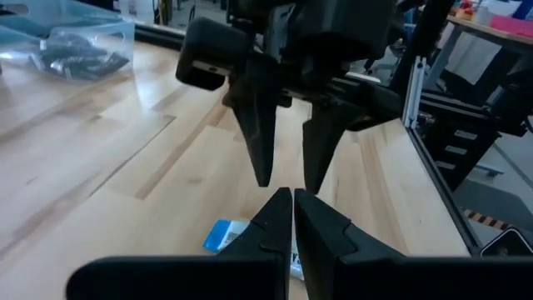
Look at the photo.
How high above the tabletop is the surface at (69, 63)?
Its height is 2.4 cm.
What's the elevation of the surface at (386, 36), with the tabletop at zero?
It's 17.2 cm up.
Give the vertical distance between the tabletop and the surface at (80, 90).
It's 0.0 cm up.
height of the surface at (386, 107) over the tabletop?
Its height is 11.6 cm.
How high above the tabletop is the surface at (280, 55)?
Its height is 14.1 cm.
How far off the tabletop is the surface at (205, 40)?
It's 14.8 cm up.
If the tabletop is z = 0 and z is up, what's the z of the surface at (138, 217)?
Its height is 0.0 cm.
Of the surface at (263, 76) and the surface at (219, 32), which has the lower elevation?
The surface at (263, 76) is lower.
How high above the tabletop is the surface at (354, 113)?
Its height is 11.1 cm.
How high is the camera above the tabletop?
The camera is at 19.0 cm.
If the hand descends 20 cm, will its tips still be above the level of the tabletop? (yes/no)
no
